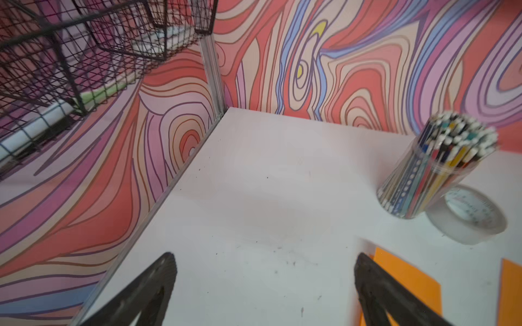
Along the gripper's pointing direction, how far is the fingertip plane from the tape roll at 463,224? 175 mm forward.
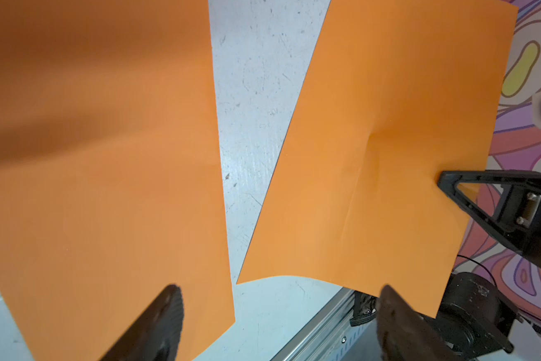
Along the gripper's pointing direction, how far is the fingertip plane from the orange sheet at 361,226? 159 mm forward.
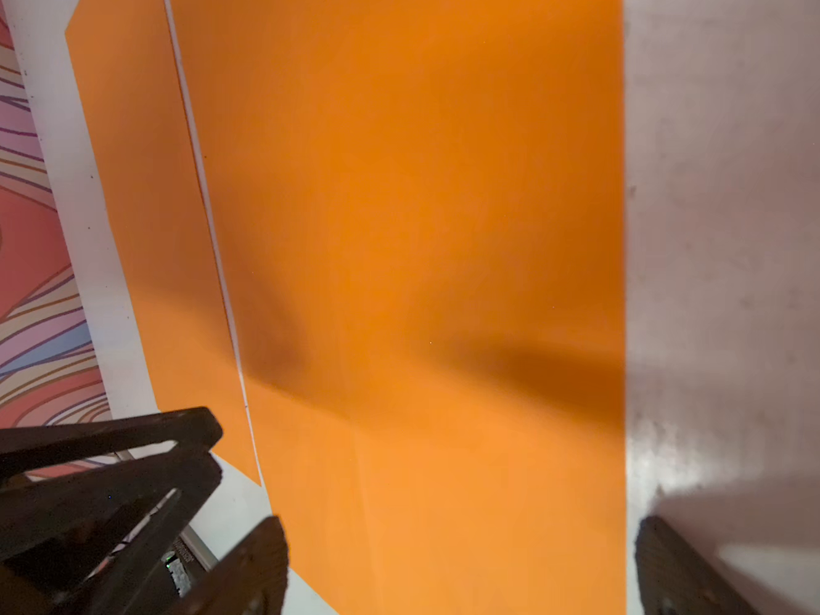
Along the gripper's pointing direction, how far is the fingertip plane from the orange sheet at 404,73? 66 mm forward.
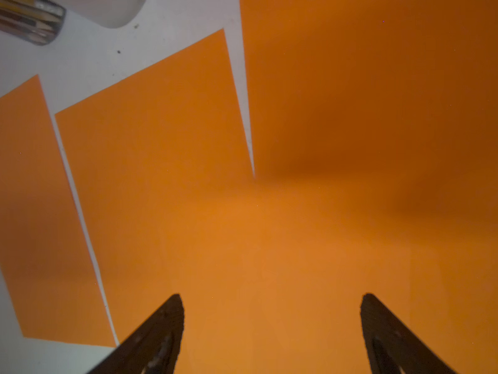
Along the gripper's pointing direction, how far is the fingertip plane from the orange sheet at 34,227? 155 mm forward.
